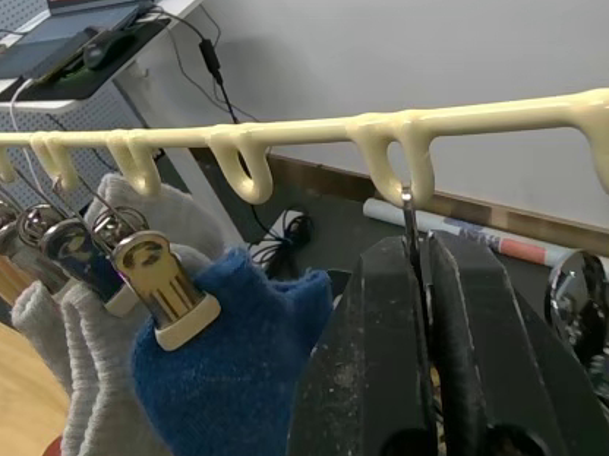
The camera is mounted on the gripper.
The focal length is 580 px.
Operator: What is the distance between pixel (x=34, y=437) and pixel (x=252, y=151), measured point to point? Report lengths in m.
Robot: ~0.354 meters
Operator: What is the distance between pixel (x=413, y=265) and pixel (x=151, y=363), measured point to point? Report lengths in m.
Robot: ~0.084 meters
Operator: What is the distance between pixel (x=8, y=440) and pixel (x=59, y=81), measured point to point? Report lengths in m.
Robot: ~0.701 meters
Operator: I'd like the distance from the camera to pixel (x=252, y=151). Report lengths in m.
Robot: ~0.135 meters
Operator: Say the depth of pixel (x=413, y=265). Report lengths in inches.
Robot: ~3.2 inches
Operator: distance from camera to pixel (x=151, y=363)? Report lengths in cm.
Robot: ~14.3 centimeters
